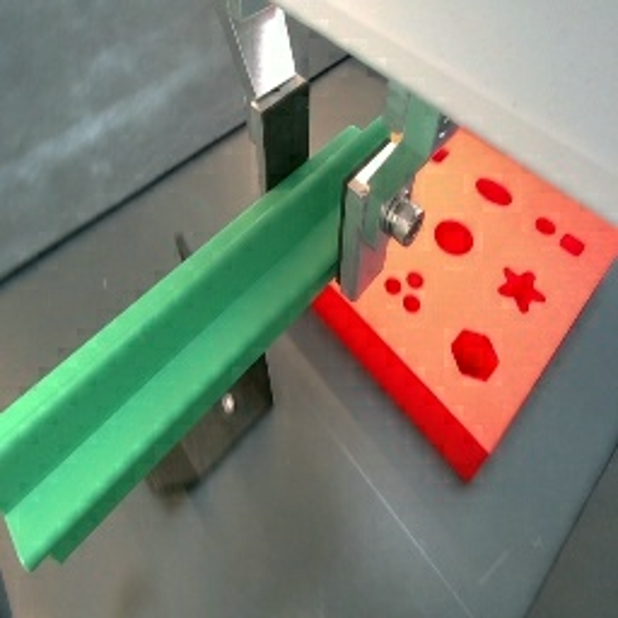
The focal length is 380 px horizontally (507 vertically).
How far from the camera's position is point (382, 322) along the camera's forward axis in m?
0.31

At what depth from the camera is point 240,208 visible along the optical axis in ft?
1.48

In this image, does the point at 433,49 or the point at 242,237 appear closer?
the point at 433,49

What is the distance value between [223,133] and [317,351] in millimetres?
288

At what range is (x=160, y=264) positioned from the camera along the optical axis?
0.42 meters

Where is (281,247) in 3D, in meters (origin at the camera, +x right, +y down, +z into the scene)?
(-0.008, -0.017, 0.143)

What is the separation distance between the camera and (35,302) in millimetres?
399

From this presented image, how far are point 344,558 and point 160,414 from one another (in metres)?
0.21

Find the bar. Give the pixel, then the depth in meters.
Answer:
[172,399], 0.116 meters

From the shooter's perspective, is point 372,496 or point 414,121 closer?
point 414,121

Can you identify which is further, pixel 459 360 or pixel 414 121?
pixel 459 360

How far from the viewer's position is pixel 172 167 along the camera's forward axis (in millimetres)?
486

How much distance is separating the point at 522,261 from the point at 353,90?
33.6cm

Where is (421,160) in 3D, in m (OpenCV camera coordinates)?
(0.038, -0.035, 0.120)

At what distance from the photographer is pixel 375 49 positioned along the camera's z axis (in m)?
0.08

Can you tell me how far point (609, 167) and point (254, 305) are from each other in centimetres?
10.1

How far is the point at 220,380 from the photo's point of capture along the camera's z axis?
122mm

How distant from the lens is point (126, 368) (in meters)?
0.11
